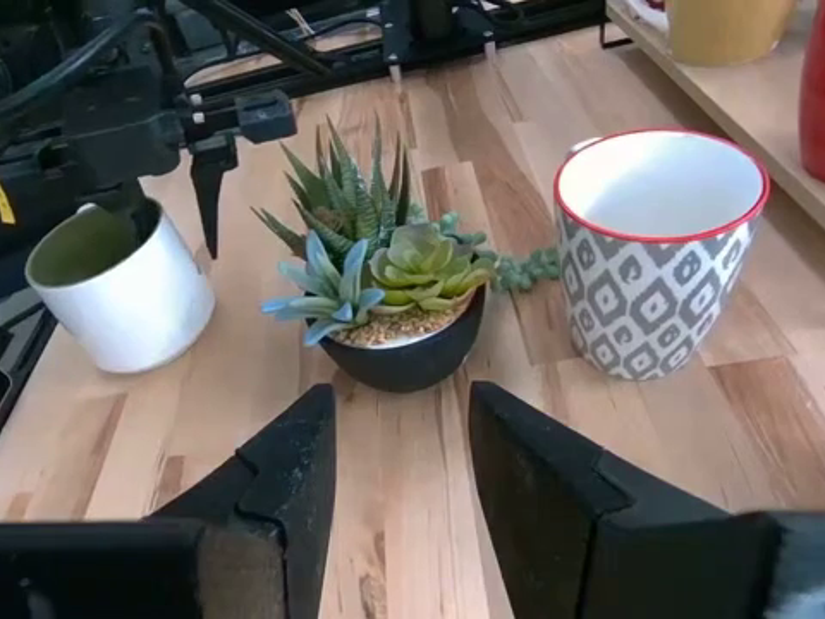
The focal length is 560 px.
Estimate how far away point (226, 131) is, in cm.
33.4
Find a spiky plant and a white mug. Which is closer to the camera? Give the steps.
Spiky plant: pixel (353, 208), depth: about 29.6 cm
White mug: pixel (121, 284), depth: about 33.8 cm
Compare the depths: 29.6 < 33.8
Answer: spiky plant
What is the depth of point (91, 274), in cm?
40.5
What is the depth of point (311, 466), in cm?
7.1
